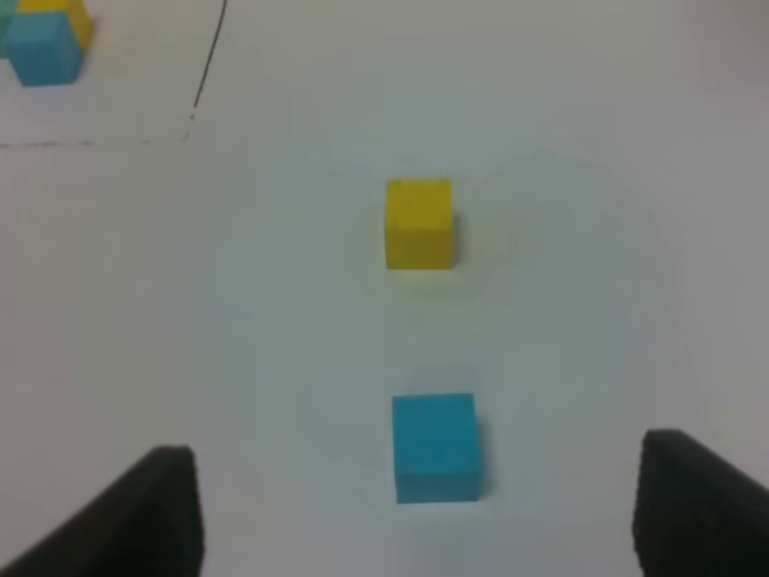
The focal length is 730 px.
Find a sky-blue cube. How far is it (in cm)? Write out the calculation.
Location: (434, 448)
Edge pixels: (436, 395), (439, 502)
Size in pixels = sqrt((439 - 436)^2 + (502 - 395)^2) = 107 px
Physical size: about 5.2 cm
Depth = focal length * physical size / size in pixels = 730 * 5.2 / 107 = 35.5 cm
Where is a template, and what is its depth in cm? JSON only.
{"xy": [41, 41], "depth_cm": 55.6}
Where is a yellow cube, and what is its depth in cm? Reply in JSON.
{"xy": [419, 224], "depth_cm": 42.6}
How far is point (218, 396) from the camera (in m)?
0.405
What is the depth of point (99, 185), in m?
0.510
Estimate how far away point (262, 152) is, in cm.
52.9
